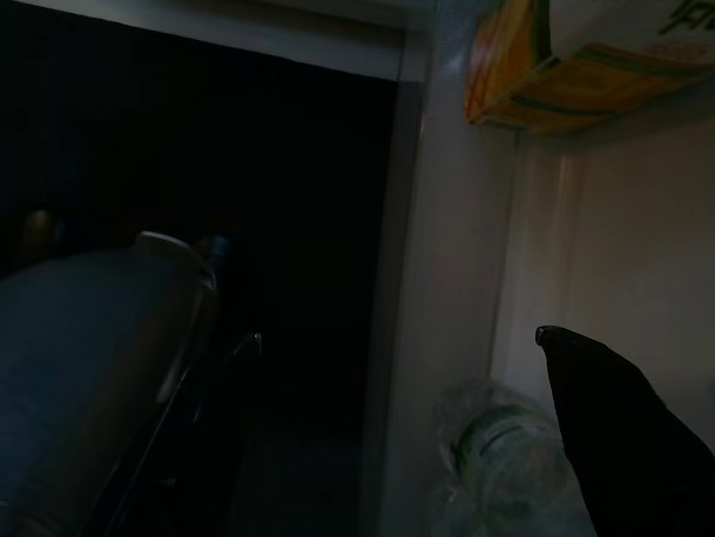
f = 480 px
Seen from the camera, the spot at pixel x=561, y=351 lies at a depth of four inches.
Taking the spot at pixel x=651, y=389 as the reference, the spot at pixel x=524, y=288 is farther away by seven inches.
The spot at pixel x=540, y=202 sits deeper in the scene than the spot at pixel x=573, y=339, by six inches.
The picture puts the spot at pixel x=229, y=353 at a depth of four inches.
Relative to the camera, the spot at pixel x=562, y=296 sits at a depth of nine inches.
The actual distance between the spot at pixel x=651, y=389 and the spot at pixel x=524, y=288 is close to seven inches.
